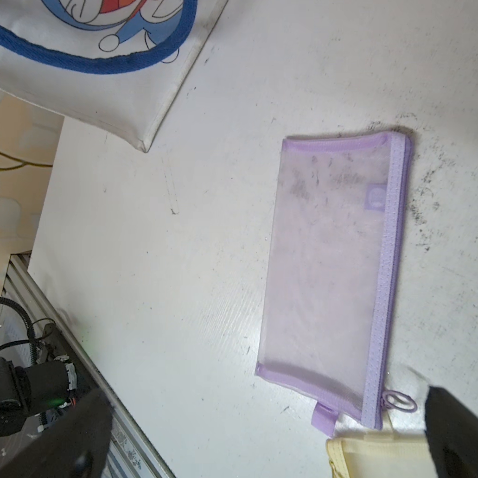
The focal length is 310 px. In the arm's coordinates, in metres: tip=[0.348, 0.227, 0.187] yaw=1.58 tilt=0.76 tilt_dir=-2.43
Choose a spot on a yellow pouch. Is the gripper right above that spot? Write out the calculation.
Yellow pouch: at (377, 474)
Spot straight below the gripper: (381, 320)
Error right in the picture ≈ -0.007 m
Error up in the picture ≈ -0.111 m
Picture right, in the arm's axes = (cos(yaw), sin(yaw)) = (cos(1.58), sin(1.58)) = (-0.009, 1.000)
Picture up, in the arm's axes = (-sin(yaw), cos(yaw)) = (-1.000, -0.009)
Move = error right × picture right + error up × picture up = -0.007 × (-0.009, 1.000) + (-0.111) × (-1.000, -0.009) = (0.111, -0.006) m
New position = tip + move = (0.348, 0.227) + (0.111, -0.006) = (0.459, 0.221) m
Distance to move = √(0.111² + (-0.006)²) = 0.111 m
Lined up (within 0.02 m)? 0.111 ≥ 0.02, so no
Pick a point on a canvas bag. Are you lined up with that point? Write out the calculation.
Canvas bag: at (2, 65)
Spot straight below the gripper: (381, 320)
Error right in the picture ≈ -0.286 m
Error up in the picture ≈ 0.204 m
Picture right, in the arm's axes = (cos(yaw), sin(yaw)) = (cos(1.58), sin(1.58)) = (-0.009, 1.000)
Picture up, in the arm's axes = (-sin(yaw), cos(yaw)) = (-1.000, -0.009)
Move = error right × picture right + error up × picture up = -0.286 × (-0.009, 1.000) + 0.204 × (-1.000, -0.009) = (-0.201, -0.288) m
New position = tip + move = (0.348, 0.227) + (-0.201, -0.288) = (0.147, -0.061) m
Distance to move = √((-0.201)² + (-0.288)²) = 0.351 m
Lined up (within 0.02 m)? 0.351 ≥ 0.02, so no
